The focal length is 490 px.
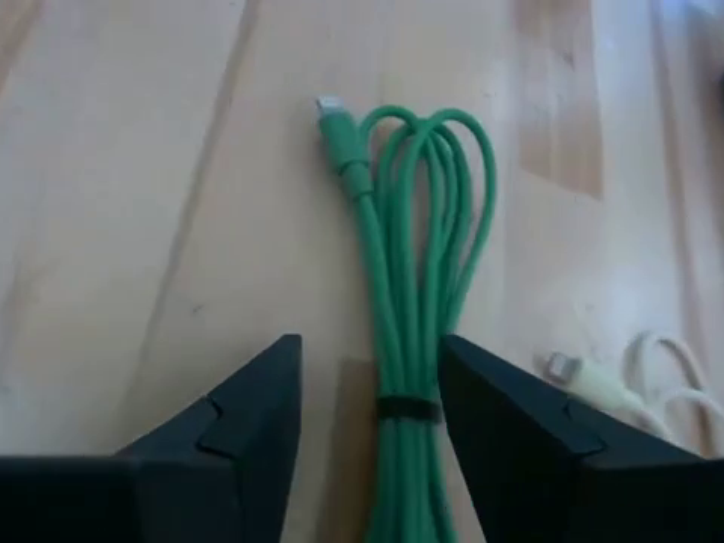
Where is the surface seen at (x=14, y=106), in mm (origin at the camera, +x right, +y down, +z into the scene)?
(-73, -35, 97)

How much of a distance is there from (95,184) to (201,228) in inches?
0.93

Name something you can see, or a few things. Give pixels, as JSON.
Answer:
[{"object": "green USB cable", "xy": [424, 227]}]

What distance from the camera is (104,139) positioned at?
4.06 inches

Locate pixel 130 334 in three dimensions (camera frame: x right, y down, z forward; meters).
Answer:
(-0.046, 0.013, 0.095)

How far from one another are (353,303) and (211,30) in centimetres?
7.8

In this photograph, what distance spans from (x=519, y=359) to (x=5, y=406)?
0.119m

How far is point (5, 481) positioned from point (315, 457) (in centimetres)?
7.6

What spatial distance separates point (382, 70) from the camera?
0.471 ft

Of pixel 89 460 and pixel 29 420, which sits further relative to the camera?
pixel 29 420

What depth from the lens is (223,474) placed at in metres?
0.053

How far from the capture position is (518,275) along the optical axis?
0.471 feet

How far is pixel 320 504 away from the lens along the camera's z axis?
101 millimetres

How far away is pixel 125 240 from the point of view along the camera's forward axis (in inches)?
3.91

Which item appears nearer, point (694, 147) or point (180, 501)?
point (180, 501)

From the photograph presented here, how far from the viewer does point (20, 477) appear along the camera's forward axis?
33 millimetres

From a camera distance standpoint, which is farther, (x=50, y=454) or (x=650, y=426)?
(x=650, y=426)

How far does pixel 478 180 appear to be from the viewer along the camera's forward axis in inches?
5.83
